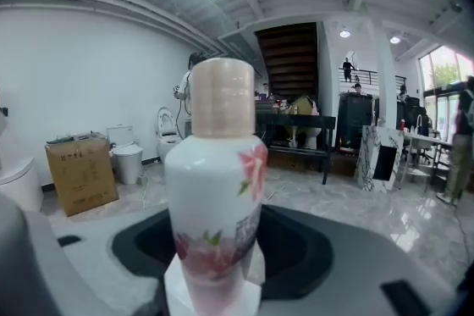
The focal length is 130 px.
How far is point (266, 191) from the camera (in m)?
1.278
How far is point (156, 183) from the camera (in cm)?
140.9
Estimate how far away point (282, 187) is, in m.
1.343
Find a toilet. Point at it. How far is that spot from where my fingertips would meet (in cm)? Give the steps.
Where the fingertips would meet: at (216, 203), depth ≈ 10.7 cm
Toilet: at (169, 137), depth ≈ 203.2 cm
Ahead = object depth − fingertip depth = 203.2 − 10.7 = 192.5 cm
Right of the fingertips ≈ -89.6 cm
Down from the fingertips ≈ -14.4 cm
Straight-line distance = √(ahead² + right² + down²) = √(192.5² + (-89.6)² + (-14.4)²) = 212.8 cm
